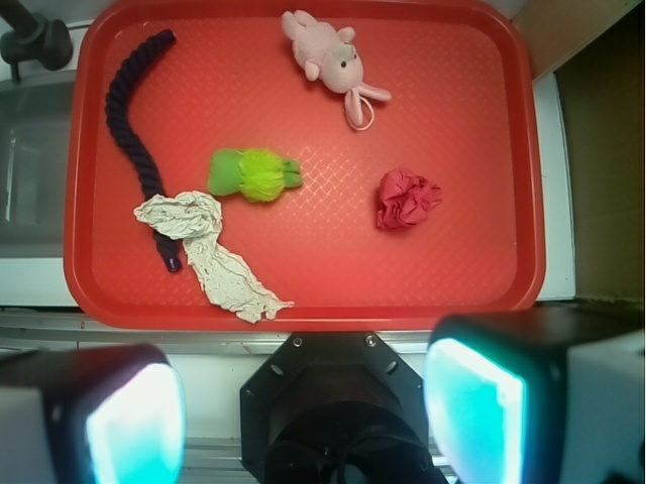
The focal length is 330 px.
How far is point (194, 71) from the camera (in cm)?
29.7
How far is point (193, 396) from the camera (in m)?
0.286
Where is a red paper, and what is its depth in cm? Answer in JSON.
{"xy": [406, 199], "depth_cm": 25.8}
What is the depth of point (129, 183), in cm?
29.0
